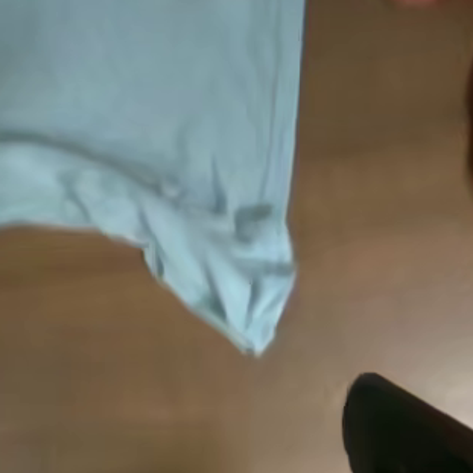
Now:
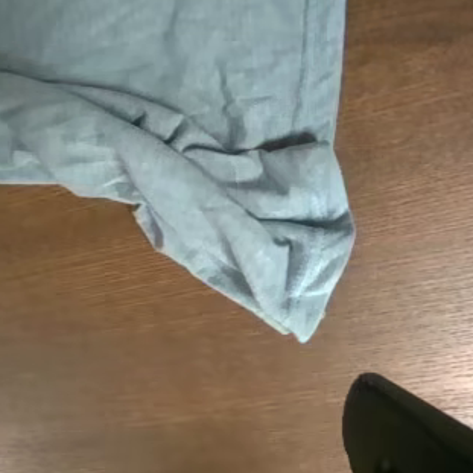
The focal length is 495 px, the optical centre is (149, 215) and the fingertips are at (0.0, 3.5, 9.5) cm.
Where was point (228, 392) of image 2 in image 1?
[198, 393]
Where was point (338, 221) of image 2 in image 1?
[284, 266]
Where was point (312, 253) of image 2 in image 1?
[267, 286]
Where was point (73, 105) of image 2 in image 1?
[111, 174]
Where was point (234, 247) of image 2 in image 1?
[215, 278]
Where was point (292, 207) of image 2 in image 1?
[256, 254]
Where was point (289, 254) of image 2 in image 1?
[252, 286]
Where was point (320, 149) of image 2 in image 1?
[275, 217]
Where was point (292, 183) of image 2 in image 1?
[256, 238]
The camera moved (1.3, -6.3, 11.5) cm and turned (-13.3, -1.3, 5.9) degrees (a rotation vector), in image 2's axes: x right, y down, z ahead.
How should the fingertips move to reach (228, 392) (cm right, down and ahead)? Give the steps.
Same point in image 1: (198, 393)
Lens distortion: small
With the camera's turn undone = (198, 393) rotated by (13.3, 1.3, -5.9) degrees = (218, 266)
Parallax in y = 266 − 392 = -126 px
Pixels from centre = 266 − 215 = 51 px
Depth = (focal length × move down − pixels from centre × move ahead) / parallax = (495 × (-6.3) − 51 × 11.5) / (-126) = (-3118.5 − 586.5) / (-126) = -3705 / (-126) = 29.4 cm
Right of the camera = (x − centre x) × depth / focal length = (228 − 149) × 29.4 / 495 = 4.7 cm
Down from the camera = (y − centre y) × depth / focal length = (392 − 215) × 29.4 / 495 = 10.5 cm
From the fingertips = (right, down, depth) − fingertips = (4.7, 10.5, 29.4) − (0.0, 3.5, 9.5) = (4.7, 7.0, 19.9) cm
Would the fingertips close on that exact spot? no
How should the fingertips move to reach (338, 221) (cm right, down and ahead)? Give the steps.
Same point in image 1: (284, 266)
Lens distortion: small
With the camera's turn undone = (284, 266) rotated by (13.3, 1.3, -5.9) degrees = (296, 136)
Parallax in y = 136 − 221 = -85 px
Pixels from centre = 136 − 215 = -79 px
Depth = (focal length × move down − pixels from centre × move ahead) / parallax = (495 × (-6.3) − (-79) × 11.5) / (-85) = (-3118.5 − (-908.5)) / (-85) = -2210 / (-85) = 26.0 cm
Right of the camera = (x − centre x) × depth / focal length = (338 − 149) × 26.0 / 495 = 9.9 cm
Down from the camera = (y − centre y) × depth / focal length = (221 − 215) × 26.0 / 495 = 0.3 cm
From the fingertips = (right, down, depth) − fingertips = (9.9, 0.3, 26.0) − (0.0, 3.5, 9.5) = (9.9, -3.2, 16.5) cm
Would the fingertips close on that exact spot? no
